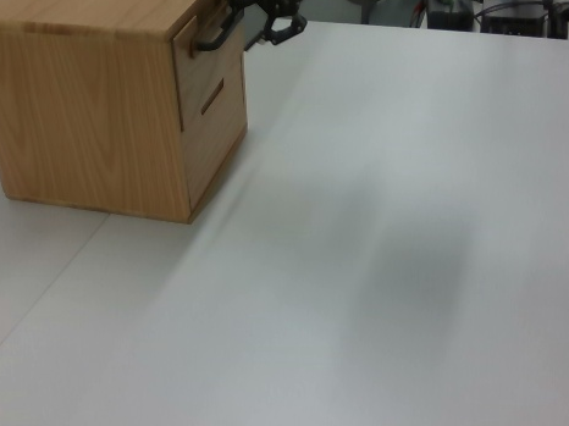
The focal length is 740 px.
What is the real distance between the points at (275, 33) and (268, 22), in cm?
3.1
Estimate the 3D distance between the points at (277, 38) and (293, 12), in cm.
5.1
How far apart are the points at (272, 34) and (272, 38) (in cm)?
0.6
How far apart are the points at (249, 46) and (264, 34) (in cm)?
3.5
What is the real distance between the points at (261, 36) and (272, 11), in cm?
5.0
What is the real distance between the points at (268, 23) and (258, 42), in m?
0.044
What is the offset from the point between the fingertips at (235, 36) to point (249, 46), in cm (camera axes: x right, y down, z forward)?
2.4, 2.0, -0.8
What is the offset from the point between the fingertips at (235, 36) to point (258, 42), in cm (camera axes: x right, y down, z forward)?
3.7, 1.3, -1.4
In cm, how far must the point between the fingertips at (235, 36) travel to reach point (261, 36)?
5.2
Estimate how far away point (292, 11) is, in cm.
114.4
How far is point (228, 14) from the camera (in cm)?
118.4
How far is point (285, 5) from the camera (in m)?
1.141
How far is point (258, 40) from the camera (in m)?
1.198
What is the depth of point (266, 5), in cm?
115.0
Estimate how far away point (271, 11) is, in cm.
114.7
